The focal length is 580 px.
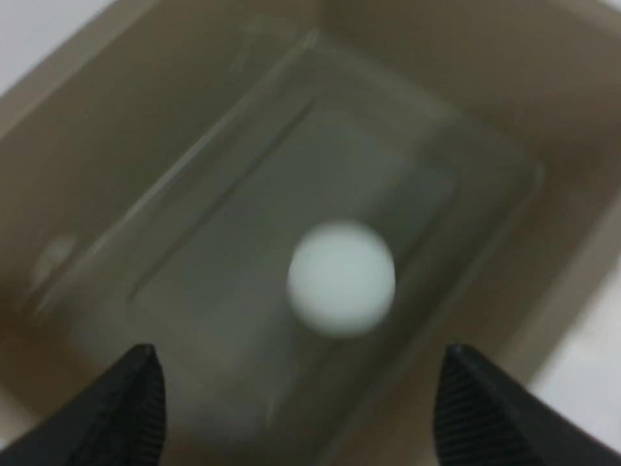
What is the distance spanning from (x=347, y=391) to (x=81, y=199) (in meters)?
0.164

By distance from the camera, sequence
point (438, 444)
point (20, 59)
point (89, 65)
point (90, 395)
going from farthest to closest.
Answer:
point (20, 59) > point (89, 65) > point (438, 444) > point (90, 395)

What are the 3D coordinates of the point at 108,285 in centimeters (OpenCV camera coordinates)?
(-10.8, 2.8, 30.7)

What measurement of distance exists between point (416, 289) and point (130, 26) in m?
0.190

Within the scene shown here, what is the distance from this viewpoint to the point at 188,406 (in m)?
0.288

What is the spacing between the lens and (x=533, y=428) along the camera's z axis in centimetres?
8.5

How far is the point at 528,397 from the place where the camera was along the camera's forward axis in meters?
0.095

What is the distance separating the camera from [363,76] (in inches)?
14.22

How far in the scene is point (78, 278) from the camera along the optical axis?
308 mm

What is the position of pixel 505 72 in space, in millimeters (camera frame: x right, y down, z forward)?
(106, -87, 323)

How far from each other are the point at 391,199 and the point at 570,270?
124mm

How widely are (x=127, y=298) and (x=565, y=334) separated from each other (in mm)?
209

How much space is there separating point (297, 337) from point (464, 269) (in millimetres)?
97

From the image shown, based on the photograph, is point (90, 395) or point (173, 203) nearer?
point (90, 395)

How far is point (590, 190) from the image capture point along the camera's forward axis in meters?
0.268

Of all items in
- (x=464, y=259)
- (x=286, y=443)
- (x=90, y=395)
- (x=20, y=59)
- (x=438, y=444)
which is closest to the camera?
(x=90, y=395)

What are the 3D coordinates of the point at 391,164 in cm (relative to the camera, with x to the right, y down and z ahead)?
(4.6, -4.0, 33.9)

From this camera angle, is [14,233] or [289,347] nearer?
[14,233]

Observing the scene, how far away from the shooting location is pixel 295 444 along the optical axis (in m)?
0.285

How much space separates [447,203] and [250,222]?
0.111 meters

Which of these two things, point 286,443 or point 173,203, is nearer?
point 286,443

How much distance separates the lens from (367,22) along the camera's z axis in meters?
0.355

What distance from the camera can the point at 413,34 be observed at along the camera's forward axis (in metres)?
0.341
